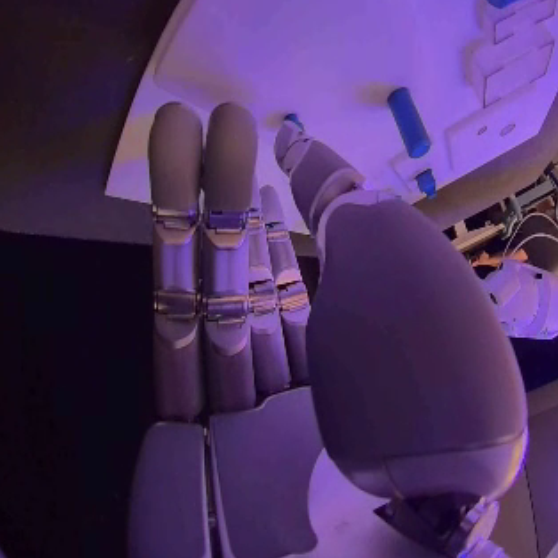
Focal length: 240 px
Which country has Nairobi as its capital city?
Kenya
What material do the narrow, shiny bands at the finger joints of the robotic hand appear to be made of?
Metal
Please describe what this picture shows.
A robotic hand with segmented fingers and a large thumb is held above a pale surface with several blue objects on it, under purple lighting.
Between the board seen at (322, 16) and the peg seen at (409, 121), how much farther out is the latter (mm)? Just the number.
32
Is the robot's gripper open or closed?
Open
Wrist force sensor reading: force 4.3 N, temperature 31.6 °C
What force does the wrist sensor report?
The wrist sensor reports a force of 4.3 N.
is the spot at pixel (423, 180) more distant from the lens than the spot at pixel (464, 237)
No.
